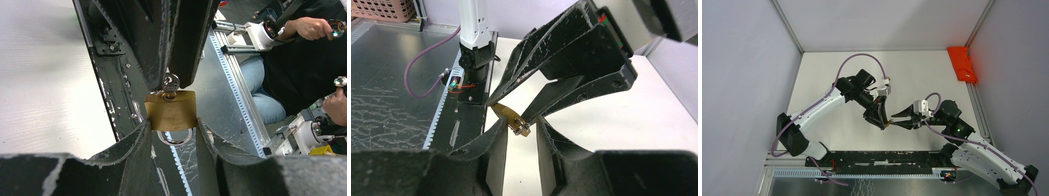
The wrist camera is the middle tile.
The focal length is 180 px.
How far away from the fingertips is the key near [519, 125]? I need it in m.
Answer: About 0.010 m
